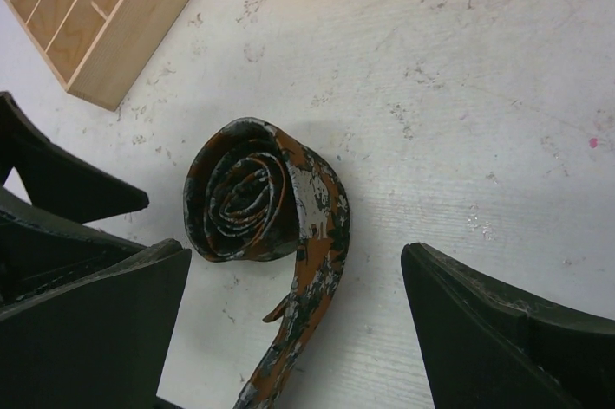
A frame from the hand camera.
How far left or right should I steer the arm to line up with the brown-rust speckled fabric necktie?

0.9 inches to the left

is the wooden box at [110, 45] more right than the gripper fingers

no

How far ahead along the tool axis is the wooden box from the TCP?

about 10.7 inches

By how much should the gripper move forward to bring its tips level with the brown-rust speckled fabric necktie?

about 3.7 inches

